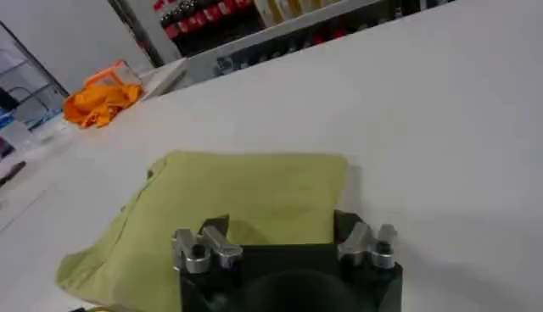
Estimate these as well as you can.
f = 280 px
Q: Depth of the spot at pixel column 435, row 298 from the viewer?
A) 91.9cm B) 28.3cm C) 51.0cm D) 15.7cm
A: D
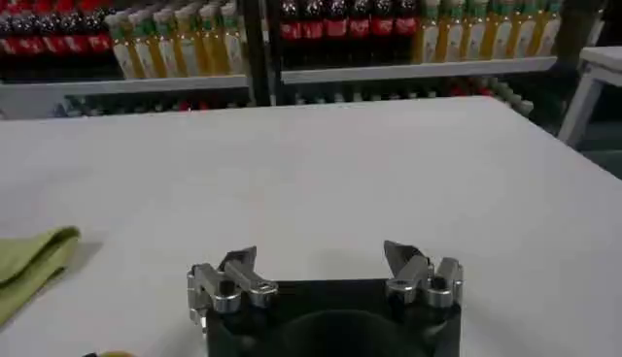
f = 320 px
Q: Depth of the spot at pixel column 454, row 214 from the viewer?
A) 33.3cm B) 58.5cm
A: A
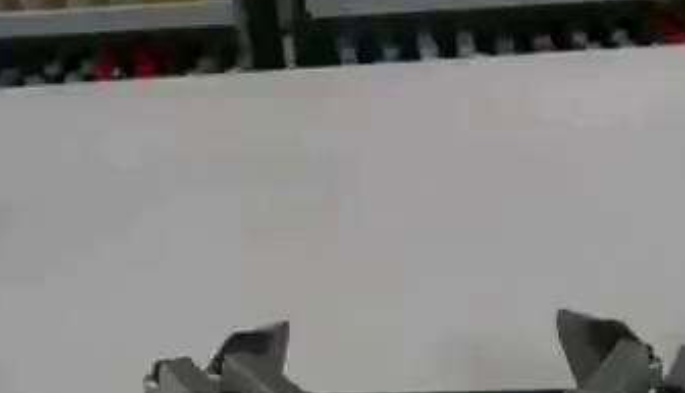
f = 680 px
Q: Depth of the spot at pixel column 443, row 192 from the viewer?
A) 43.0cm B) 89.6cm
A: A
